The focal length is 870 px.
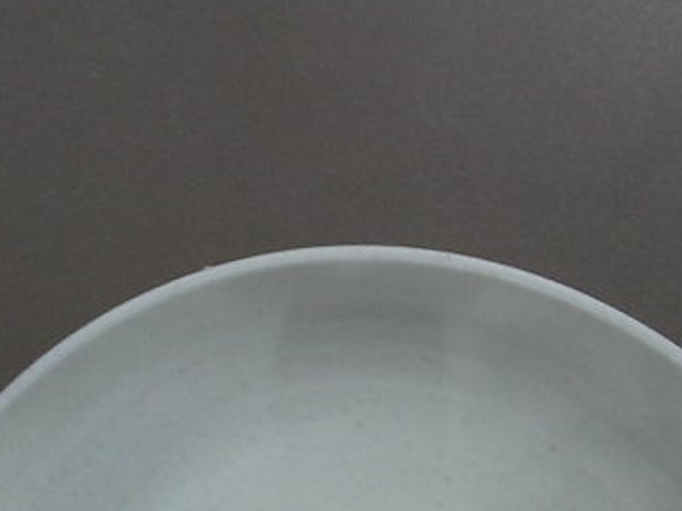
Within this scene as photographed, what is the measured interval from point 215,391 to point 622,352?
0.083m

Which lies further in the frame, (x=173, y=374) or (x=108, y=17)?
(x=108, y=17)

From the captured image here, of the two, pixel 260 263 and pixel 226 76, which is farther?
pixel 226 76

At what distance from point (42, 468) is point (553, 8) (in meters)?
0.146

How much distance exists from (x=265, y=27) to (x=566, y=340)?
0.316 ft

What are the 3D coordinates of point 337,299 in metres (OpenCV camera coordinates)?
(-0.001, 0.009, 0.173)

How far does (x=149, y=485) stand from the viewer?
0.185m

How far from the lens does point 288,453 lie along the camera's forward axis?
0.185 metres

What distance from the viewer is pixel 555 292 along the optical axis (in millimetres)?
159

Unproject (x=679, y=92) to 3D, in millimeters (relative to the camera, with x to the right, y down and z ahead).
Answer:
(72, -35, 187)

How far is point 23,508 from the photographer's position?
0.586ft

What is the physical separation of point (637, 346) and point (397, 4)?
0.301 feet

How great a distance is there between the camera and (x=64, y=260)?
199 mm

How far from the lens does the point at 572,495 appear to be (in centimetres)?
17.7

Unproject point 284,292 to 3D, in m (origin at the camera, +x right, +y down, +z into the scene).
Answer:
(-0.011, 0.007, 0.171)

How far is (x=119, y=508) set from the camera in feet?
0.607

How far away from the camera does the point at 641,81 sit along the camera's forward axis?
0.617 ft

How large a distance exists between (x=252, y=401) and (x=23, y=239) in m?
0.066

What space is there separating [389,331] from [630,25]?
8.4 centimetres

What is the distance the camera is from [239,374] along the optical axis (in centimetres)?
18.3

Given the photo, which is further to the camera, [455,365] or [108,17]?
[108,17]
